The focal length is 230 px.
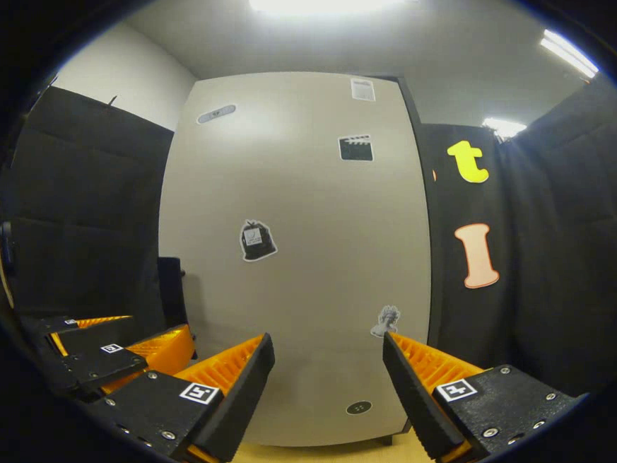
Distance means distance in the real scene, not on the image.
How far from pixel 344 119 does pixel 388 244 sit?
0.617ft

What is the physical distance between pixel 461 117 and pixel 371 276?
4.458 ft

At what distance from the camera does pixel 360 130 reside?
257 millimetres

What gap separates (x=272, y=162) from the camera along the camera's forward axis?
24.5cm

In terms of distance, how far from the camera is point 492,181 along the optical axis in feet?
2.498

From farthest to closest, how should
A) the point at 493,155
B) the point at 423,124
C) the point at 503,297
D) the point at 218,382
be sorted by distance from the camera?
1. the point at 423,124
2. the point at 493,155
3. the point at 503,297
4. the point at 218,382

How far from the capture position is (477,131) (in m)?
0.850

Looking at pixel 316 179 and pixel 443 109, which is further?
pixel 443 109

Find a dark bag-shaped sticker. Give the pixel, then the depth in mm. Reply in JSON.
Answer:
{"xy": [257, 241], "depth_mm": 235}

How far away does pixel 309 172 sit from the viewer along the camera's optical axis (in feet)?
0.809

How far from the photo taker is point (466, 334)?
62.8cm

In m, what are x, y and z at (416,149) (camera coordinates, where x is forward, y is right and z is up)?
(0.257, 0.141, 0.125)

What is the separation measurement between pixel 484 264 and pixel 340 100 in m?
0.854

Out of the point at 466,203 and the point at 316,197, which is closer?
the point at 316,197

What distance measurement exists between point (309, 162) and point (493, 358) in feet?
3.530

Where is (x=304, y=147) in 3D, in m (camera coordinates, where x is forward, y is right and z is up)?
(0.250, -0.006, 0.112)

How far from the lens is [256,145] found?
246mm

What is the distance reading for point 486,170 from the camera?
78.4 centimetres
